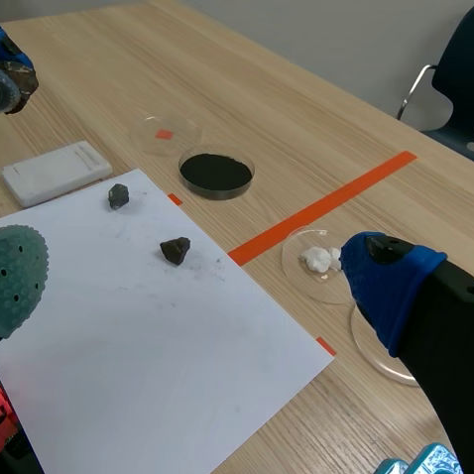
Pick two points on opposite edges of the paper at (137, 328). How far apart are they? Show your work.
True size ≈ 21.2 cm
Opposite edges: (6, 390), (249, 277)
Size in pixels = √((249 - 6)² + (390 - 277)²) = 268 px
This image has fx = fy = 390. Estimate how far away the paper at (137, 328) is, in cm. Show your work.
Distance = focal length × true size / size in pixels = 390 × 21.2 / 268 = 30.9 cm
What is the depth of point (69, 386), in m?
0.281
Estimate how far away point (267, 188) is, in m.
0.453
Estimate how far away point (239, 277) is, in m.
0.362
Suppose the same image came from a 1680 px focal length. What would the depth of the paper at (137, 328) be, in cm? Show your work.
Distance = focal length × true size / size in pixels = 1680 × 21.2 / 268 = 132.9 cm
